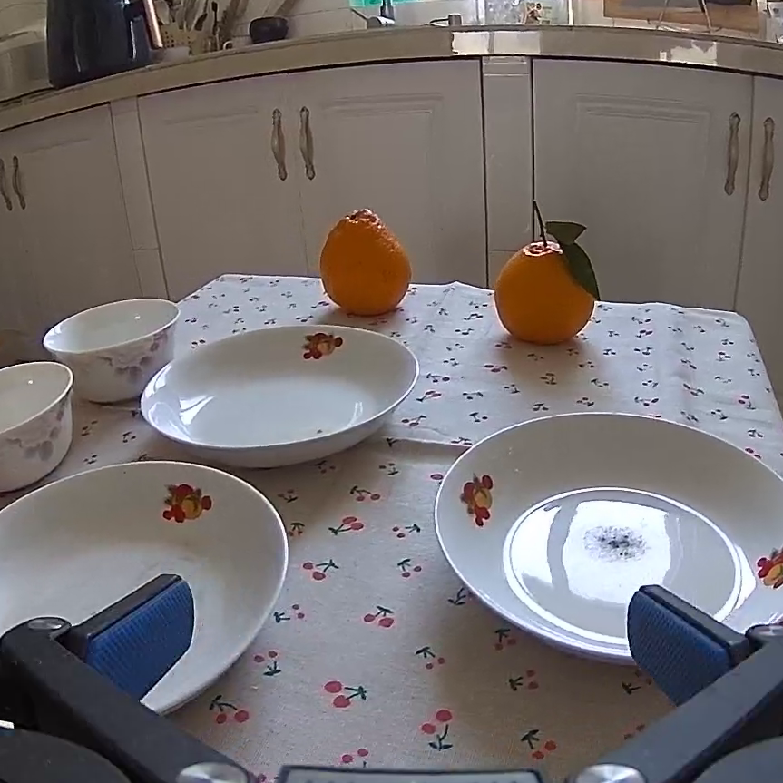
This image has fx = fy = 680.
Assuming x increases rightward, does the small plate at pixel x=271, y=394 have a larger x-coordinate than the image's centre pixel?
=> no
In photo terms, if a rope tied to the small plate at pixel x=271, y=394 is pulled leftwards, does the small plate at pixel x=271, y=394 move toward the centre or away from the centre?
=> away from the centre
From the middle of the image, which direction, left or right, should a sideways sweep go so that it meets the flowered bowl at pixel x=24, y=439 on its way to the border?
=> left
